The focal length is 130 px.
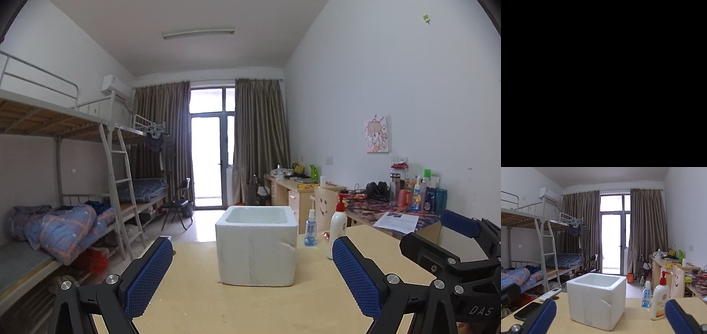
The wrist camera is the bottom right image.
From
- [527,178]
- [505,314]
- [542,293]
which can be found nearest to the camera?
[505,314]

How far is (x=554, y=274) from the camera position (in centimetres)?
226.3

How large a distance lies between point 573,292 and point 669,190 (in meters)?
3.594

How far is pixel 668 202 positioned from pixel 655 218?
61.0 cm

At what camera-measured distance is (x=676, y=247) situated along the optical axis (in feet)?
8.683

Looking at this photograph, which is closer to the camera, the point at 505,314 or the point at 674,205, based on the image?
the point at 505,314

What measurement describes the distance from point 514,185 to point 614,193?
9.500 ft

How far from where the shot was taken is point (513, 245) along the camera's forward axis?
7.719 ft

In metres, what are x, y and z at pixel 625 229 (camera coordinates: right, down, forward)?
(0.657, -0.659, 3.926)

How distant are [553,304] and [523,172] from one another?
355.5 cm

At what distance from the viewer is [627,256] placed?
12.830 feet

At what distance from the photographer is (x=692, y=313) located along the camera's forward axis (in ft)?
1.434

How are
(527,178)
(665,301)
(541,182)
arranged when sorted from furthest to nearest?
(541,182) → (527,178) → (665,301)

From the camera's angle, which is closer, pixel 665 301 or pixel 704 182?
pixel 665 301

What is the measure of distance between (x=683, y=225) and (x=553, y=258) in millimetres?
3326

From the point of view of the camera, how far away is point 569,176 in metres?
3.442

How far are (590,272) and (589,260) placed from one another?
284 mm

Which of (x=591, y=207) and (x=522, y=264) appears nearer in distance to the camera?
(x=522, y=264)

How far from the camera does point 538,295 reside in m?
2.100

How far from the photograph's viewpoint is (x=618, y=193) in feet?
12.651

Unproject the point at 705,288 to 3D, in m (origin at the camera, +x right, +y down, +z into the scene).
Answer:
(0.729, 0.256, 0.698)

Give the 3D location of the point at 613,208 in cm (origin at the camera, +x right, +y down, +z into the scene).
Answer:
(29.2, -134.0, 399.8)

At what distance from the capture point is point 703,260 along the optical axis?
1.434 meters
